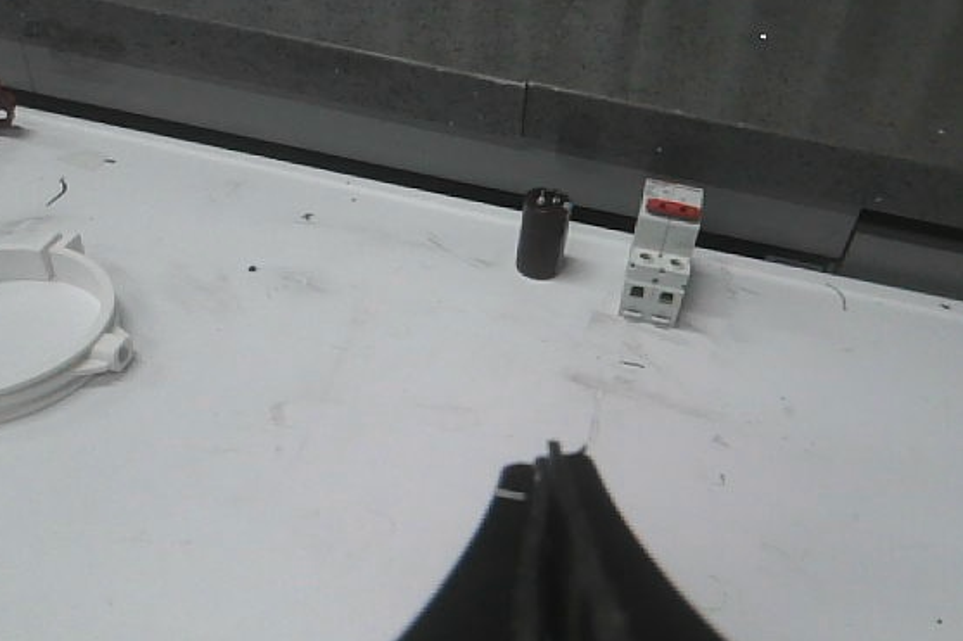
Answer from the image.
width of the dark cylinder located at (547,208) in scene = 2.9 cm
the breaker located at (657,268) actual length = 8.5 cm
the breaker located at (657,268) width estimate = 3.4 cm
